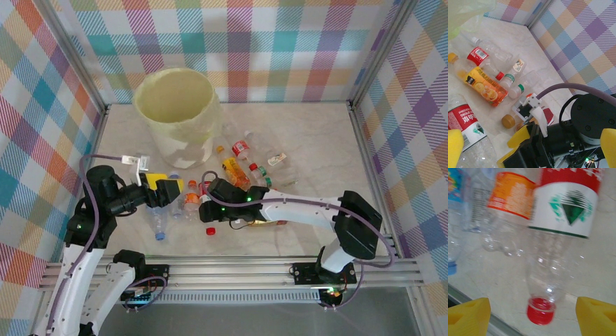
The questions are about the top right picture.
The along-axis distance from the fingertips to the orange-juice bottle at (485,85) works out to 28.4 centimetres.
Counting only the direction the gripper points, the loose brown cap at (508,121) is ahead of the jaw tips by 23.9 centimetres.
From the end effector fingertips to the red-labelled bottle at (478,56) it is 40.3 centimetres.
